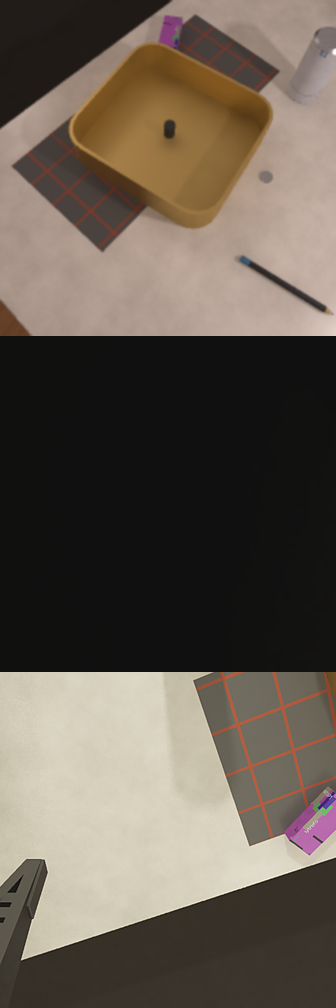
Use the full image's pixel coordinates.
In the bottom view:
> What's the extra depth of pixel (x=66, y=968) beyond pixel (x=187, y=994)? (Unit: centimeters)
About 18.9 cm.
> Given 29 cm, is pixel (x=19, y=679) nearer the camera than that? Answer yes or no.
No.
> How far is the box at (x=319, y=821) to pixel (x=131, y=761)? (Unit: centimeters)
Just about 21.7 cm.
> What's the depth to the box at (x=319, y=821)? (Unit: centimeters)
Close to 48.1 cm.
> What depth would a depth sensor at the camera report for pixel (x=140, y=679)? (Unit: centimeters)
42.4 cm, roughly.
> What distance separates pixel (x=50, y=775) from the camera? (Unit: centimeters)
Depth: 46.5 cm.
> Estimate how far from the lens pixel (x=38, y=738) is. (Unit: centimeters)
The depth is 44.6 cm.
